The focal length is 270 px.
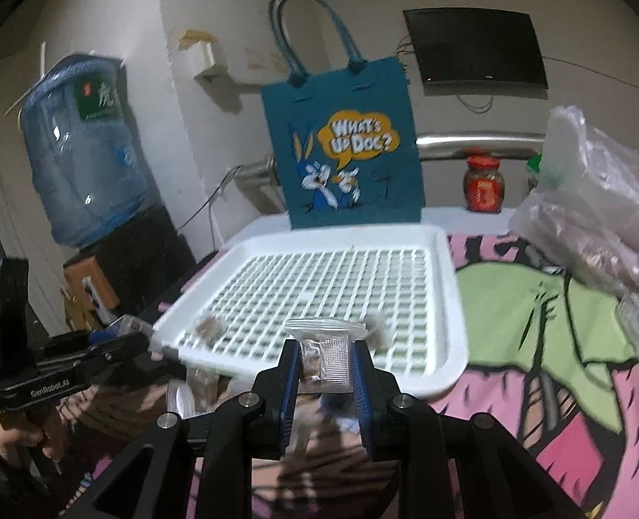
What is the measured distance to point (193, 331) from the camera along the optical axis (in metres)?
0.291

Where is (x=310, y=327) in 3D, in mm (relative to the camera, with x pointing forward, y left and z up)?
(135, 5, -35)

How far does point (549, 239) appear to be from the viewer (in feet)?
0.851

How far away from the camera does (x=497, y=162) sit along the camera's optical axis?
0.394m

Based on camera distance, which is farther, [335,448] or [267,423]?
[335,448]

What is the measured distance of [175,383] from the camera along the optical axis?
0.201 m

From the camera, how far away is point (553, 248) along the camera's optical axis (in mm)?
257

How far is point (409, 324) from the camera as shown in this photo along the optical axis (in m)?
0.232

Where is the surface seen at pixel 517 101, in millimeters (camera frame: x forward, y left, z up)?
(1036, -1102, 923)

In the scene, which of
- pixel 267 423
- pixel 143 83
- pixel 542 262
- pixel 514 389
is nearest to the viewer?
pixel 267 423

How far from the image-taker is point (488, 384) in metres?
0.164

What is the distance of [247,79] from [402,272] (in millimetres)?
718

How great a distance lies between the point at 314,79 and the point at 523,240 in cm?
43.2

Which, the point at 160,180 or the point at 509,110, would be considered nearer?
the point at 160,180

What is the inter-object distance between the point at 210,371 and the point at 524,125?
177.8 cm

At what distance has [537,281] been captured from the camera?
0.799 ft

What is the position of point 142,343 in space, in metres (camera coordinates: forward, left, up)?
(0.177, 0.142, -0.065)

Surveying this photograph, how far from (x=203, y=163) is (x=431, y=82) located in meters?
1.296

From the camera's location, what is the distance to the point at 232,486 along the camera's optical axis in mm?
41

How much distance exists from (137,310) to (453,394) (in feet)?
1.793

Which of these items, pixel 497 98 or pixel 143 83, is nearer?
pixel 143 83

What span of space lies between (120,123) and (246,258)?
1.366 feet

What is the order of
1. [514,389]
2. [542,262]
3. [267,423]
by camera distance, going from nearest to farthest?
1. [267,423]
2. [514,389]
3. [542,262]
